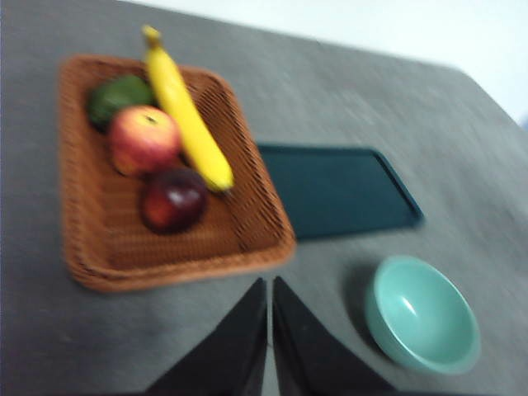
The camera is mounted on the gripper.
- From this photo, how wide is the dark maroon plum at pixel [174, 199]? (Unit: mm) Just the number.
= 68
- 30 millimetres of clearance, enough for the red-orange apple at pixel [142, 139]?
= No.
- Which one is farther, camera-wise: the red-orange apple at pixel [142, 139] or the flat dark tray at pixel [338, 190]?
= flat dark tray
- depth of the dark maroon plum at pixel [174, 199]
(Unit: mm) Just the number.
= 337
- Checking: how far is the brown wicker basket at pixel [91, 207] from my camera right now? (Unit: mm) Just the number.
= 334
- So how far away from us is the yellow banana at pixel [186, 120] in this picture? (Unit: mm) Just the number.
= 424
